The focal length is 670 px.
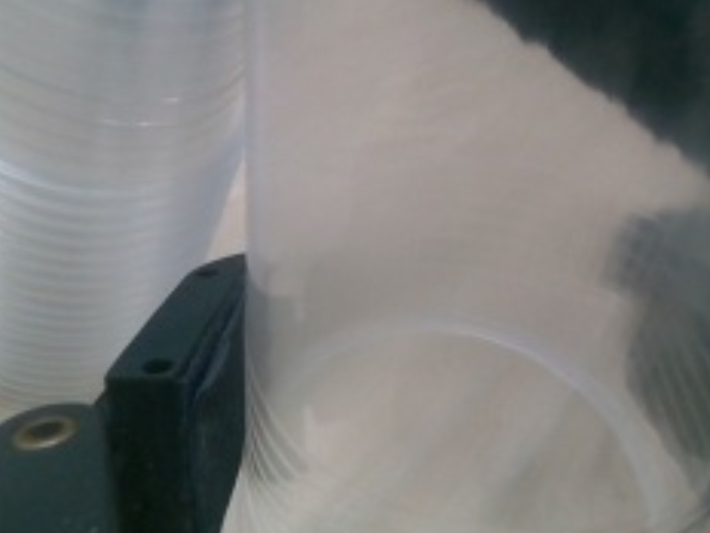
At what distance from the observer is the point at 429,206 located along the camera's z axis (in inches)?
2.67

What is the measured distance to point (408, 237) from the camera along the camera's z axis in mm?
70

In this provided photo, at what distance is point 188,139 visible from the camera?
141mm

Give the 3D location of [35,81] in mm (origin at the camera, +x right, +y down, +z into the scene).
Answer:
(-56, -33, 119)

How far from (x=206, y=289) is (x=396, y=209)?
32 mm

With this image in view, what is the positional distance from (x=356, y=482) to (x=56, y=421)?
0.112ft

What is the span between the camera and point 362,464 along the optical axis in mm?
80

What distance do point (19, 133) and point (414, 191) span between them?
0.303 ft

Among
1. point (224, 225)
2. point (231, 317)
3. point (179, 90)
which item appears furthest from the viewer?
point (224, 225)

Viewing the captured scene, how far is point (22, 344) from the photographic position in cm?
17.2

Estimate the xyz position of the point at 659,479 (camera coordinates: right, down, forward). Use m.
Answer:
(0.035, 0.024, 0.075)

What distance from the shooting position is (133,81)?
0.402 feet

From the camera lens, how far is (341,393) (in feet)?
0.259

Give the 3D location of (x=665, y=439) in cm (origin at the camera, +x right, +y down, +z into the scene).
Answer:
(3.5, 2.0, 7.4)

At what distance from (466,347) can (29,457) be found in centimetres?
4.5

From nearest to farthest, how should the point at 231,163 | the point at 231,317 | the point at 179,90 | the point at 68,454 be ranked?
the point at 68,454, the point at 231,317, the point at 179,90, the point at 231,163

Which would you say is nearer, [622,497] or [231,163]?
[622,497]

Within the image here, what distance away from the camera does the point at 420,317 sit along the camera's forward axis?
0.074 meters

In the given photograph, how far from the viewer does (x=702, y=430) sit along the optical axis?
0.239ft

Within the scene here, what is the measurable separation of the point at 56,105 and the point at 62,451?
78 millimetres

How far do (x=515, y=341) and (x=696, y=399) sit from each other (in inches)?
0.82

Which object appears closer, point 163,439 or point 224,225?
point 163,439

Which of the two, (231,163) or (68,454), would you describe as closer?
(68,454)
